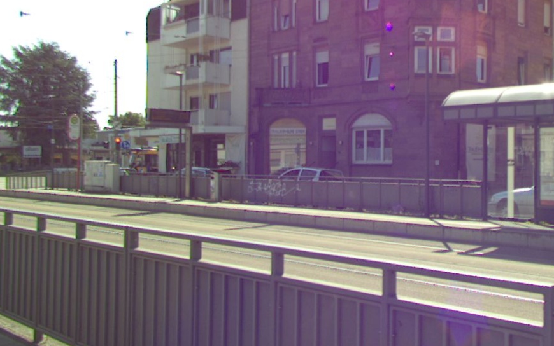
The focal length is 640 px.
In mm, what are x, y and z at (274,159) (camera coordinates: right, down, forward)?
(-92, -737, 35558)

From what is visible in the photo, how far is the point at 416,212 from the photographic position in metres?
16.3

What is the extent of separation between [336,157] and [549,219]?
21.6 metres

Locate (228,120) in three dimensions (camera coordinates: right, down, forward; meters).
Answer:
(-2.86, -3.15, 40.09)

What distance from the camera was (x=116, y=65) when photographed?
148 ft

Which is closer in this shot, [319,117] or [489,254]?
[489,254]

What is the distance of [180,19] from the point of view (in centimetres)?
4347

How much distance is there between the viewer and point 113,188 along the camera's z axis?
2913cm

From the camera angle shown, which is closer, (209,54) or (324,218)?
(324,218)

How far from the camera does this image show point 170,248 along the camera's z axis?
1274 cm

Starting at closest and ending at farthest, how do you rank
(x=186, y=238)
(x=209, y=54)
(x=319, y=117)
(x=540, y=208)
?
(x=540, y=208)
(x=186, y=238)
(x=319, y=117)
(x=209, y=54)

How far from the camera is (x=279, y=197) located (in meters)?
20.9

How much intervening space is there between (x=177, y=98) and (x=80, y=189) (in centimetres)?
1449

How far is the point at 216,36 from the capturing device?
39363 mm

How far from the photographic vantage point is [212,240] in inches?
554

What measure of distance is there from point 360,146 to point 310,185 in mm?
12745

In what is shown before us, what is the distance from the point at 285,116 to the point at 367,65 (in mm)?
5662

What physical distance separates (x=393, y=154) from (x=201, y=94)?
16926 millimetres

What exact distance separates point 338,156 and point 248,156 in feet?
25.2

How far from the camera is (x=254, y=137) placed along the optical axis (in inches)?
1368

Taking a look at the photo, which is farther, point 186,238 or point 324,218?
point 324,218

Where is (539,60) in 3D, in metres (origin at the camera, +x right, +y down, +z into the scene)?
(14.78, -6.18, 33.91)

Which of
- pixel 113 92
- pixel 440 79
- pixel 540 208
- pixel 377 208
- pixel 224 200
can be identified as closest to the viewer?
pixel 540 208
